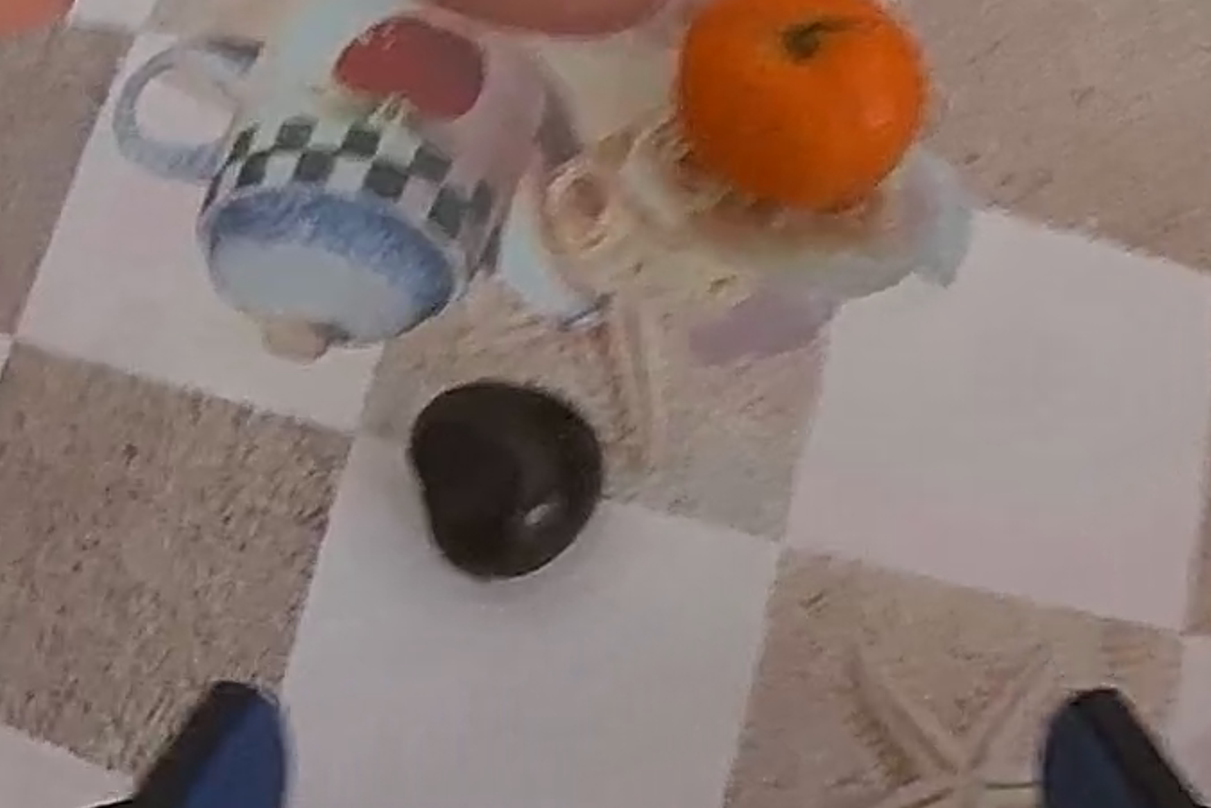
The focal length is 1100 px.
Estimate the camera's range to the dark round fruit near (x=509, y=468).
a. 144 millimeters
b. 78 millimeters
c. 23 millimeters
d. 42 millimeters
a.
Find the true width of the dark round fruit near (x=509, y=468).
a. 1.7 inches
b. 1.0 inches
b.
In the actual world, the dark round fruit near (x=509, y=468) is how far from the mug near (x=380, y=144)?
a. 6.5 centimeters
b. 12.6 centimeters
a.
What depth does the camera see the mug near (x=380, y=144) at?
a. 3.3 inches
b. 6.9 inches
b.
